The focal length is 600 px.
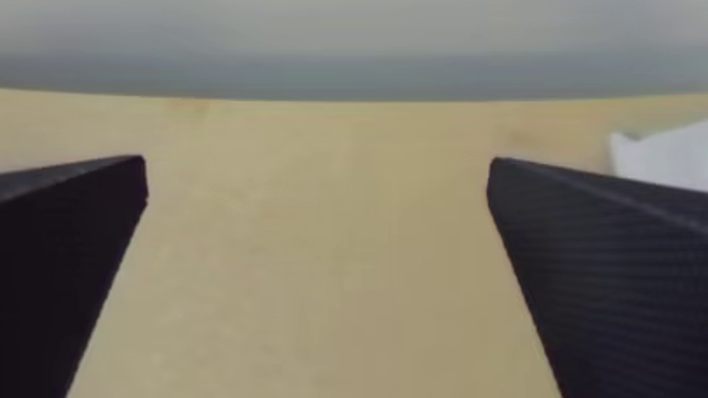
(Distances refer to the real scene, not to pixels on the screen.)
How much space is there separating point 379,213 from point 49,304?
393 millimetres

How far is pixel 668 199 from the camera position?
0.229 ft

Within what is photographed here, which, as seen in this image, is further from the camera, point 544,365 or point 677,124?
point 677,124

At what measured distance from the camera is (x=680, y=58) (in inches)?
22.63

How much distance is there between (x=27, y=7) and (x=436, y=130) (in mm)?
571

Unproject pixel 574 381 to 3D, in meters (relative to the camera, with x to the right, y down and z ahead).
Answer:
(0.034, 0.031, 0.089)

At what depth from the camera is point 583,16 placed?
21.63 inches

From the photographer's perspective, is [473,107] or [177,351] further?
[473,107]

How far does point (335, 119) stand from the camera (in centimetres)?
51.9

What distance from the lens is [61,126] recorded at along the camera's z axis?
0.58 meters

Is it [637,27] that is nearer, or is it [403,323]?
[403,323]

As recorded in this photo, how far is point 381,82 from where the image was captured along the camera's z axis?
684mm

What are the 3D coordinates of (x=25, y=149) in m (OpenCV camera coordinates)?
(-0.347, -0.034, 0.571)

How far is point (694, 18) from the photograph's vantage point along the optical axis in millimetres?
525

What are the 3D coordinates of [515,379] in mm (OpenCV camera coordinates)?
(106, 126, 382)

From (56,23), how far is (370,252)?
0.54 m

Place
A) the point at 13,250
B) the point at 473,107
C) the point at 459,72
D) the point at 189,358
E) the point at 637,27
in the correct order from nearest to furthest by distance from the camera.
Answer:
the point at 13,250
the point at 189,358
the point at 473,107
the point at 637,27
the point at 459,72

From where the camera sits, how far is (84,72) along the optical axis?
78.3 cm

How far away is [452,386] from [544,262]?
0.32 m

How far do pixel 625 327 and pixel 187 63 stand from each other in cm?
71.4

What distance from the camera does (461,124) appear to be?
0.49 m

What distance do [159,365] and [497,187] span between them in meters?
0.39

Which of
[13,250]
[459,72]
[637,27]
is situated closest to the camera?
[13,250]
